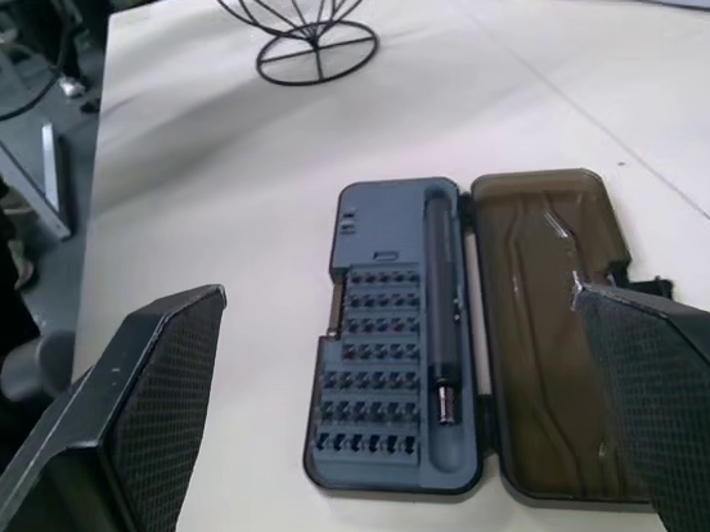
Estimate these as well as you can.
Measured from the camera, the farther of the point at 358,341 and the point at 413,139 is the point at 413,139.
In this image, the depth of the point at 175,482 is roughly 7.3 centimeters.
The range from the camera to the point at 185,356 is 7.9 centimeters.
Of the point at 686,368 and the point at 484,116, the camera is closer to the point at 686,368.
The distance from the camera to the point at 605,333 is 9.4 centimeters.
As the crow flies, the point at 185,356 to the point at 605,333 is 7.4 centimeters.
